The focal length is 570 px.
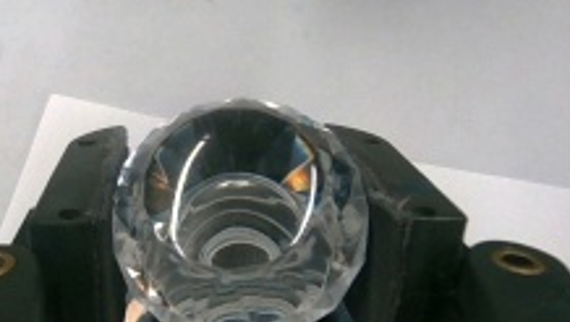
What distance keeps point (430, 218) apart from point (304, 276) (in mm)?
21

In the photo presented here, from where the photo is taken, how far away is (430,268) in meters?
0.087

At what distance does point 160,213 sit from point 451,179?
3.33 inches

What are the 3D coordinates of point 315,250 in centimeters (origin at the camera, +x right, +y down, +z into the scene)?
(0.5, 1.5, 9.3)

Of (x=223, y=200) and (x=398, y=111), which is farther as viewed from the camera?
(x=398, y=111)

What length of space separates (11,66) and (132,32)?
0.037m

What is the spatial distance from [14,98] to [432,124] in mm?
116

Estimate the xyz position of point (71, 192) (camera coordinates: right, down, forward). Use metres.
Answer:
(-0.033, 0.005, 0.084)

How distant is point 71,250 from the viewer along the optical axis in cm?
7.6

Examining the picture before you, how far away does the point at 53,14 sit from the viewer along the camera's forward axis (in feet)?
0.564

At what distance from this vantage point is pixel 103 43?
16.7 centimetres

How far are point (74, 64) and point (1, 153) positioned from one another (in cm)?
3.5

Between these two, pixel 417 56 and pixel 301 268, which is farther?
pixel 417 56

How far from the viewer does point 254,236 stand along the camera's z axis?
99 mm

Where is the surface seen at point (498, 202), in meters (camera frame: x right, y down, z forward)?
(0.051, 0.011, 0.148)

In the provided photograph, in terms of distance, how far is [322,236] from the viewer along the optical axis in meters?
0.094

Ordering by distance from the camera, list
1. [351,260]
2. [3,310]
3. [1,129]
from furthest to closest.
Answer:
1. [1,129]
2. [351,260]
3. [3,310]

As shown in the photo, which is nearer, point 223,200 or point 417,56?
point 223,200

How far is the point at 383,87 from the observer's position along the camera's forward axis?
164 millimetres

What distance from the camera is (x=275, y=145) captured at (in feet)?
0.344

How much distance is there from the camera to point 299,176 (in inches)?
4.05

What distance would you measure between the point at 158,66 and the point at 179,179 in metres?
0.074

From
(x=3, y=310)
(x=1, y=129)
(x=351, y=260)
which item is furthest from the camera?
(x=1, y=129)
